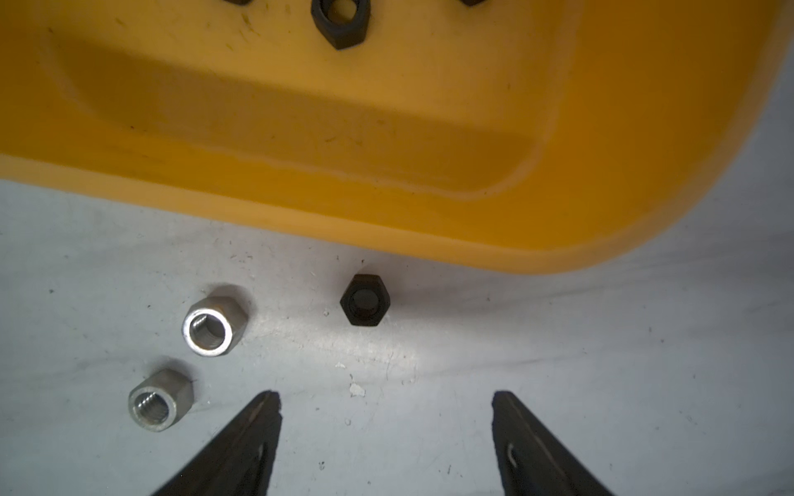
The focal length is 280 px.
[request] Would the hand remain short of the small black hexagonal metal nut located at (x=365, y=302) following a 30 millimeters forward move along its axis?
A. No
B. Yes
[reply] B
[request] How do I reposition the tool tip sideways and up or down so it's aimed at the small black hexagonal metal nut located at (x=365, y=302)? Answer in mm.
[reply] Left 11 millimeters; up 6 millimeters
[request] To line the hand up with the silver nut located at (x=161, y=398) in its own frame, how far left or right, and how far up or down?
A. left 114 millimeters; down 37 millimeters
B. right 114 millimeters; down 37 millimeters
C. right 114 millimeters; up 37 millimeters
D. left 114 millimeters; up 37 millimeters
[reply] A
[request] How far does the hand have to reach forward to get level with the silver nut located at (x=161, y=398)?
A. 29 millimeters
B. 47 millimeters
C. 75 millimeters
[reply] A
